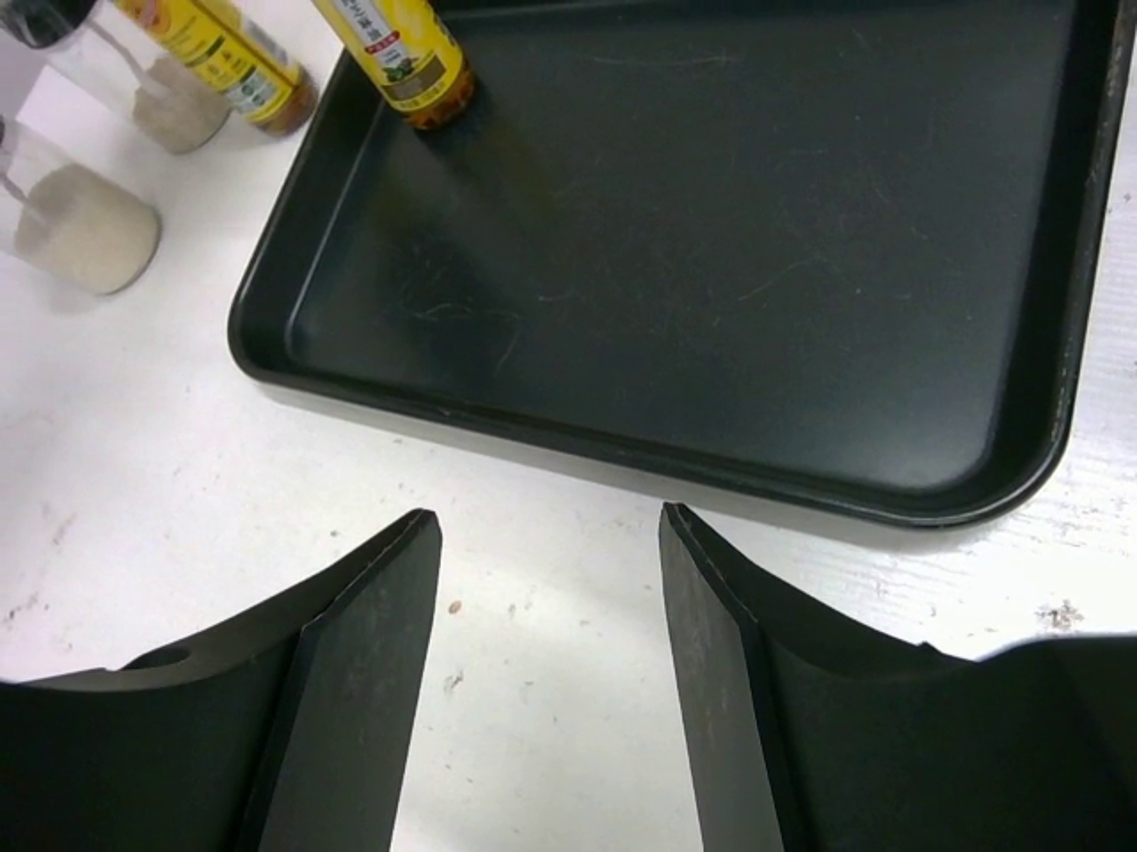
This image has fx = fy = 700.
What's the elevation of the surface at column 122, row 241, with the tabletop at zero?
~20 mm
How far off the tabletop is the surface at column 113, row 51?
~67 mm
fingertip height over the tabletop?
~107 mm
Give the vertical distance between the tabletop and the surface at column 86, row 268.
~25 mm
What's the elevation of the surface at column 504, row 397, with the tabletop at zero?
~0 mm
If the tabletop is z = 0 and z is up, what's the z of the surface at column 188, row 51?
~66 mm
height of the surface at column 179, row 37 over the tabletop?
~73 mm
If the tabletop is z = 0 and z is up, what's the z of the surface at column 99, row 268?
~20 mm
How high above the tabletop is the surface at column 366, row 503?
~0 mm
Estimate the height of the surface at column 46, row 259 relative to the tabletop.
~40 mm
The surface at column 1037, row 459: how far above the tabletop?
~24 mm
